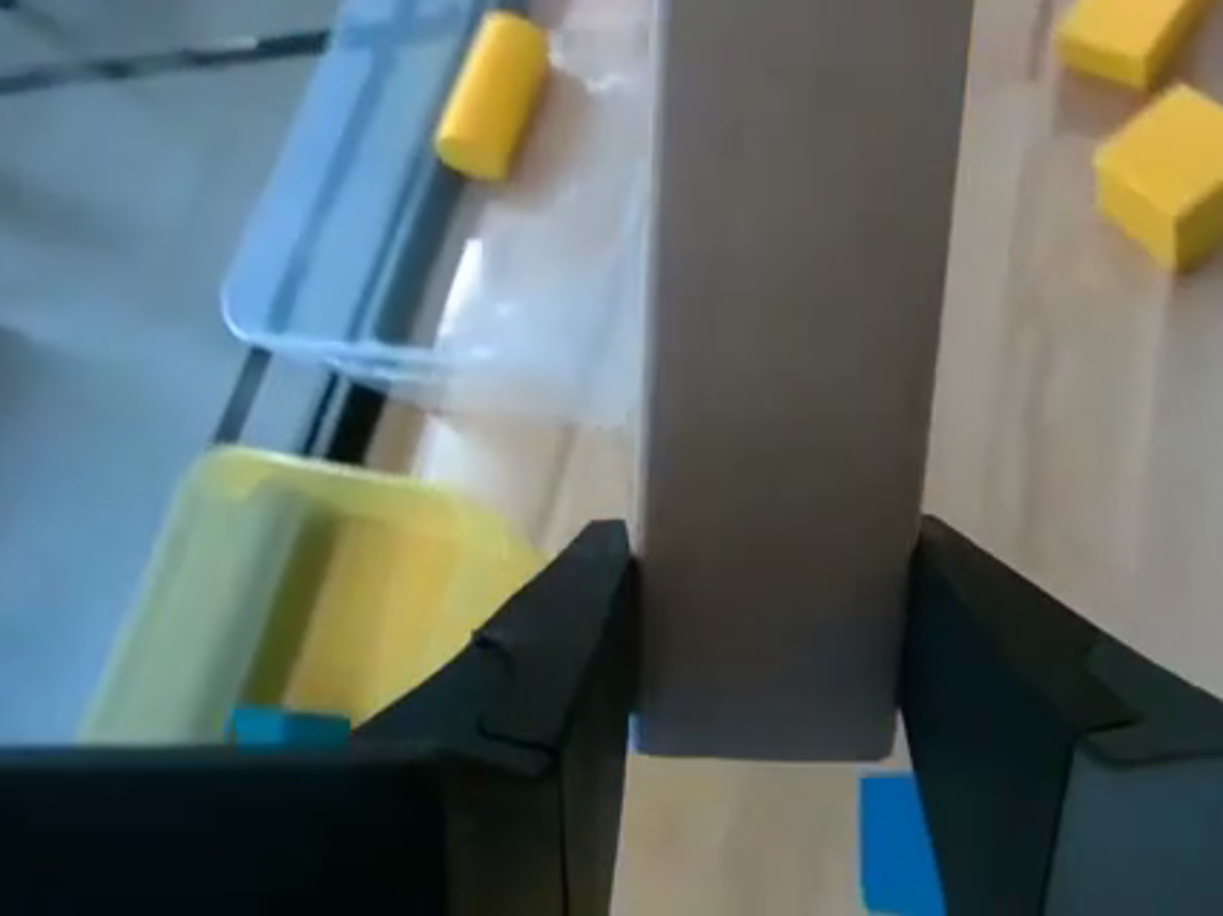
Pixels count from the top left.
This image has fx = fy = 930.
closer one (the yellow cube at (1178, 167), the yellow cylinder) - The yellow cube.
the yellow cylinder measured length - 6.8 centimetres.
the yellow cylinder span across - 3.3 centimetres.
